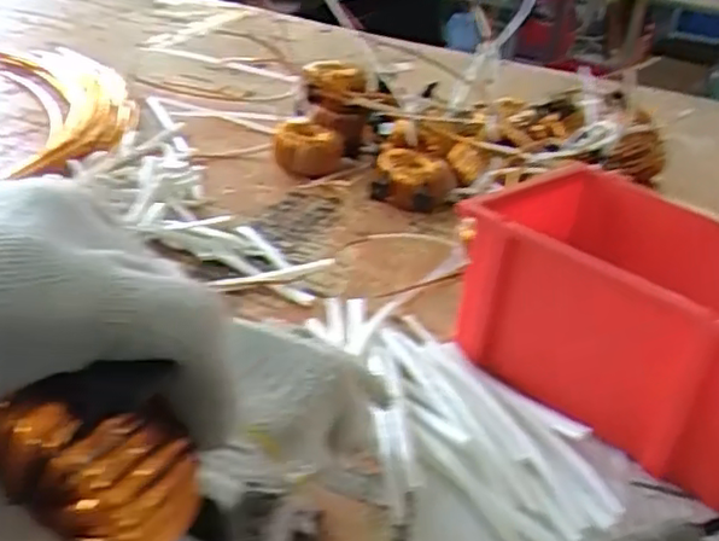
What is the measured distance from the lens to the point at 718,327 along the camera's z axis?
0.40 m

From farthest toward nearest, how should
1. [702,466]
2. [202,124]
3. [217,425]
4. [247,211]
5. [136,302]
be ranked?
[202,124] > [247,211] > [702,466] > [217,425] > [136,302]

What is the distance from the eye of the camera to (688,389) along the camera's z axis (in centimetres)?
42.2

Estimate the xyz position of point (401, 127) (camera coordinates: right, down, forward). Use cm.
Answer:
(4.4, -15.3, 81.0)

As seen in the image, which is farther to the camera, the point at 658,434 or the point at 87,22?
the point at 87,22

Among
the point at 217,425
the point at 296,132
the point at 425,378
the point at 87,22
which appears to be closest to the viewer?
the point at 217,425

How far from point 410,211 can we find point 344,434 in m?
0.43

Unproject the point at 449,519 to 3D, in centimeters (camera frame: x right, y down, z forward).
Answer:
(4.8, 13.4, 40.8)

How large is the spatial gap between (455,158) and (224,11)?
2.559 ft

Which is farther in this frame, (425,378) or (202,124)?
(202,124)

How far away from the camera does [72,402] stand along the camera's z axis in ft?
0.66

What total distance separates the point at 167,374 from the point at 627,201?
0.43 metres

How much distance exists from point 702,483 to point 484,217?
203mm

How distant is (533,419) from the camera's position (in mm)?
489

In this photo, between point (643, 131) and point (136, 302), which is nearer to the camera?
point (136, 302)

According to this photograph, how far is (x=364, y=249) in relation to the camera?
0.68 meters

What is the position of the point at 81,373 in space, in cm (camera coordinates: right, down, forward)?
(-7.1, 2.6, 19.5)

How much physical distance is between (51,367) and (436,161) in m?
0.63

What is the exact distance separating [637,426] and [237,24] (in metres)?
1.13

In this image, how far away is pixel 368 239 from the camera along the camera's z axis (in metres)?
0.68

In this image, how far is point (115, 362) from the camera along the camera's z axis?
0.647 ft

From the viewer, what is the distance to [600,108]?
749 millimetres

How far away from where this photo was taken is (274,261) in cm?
65.3
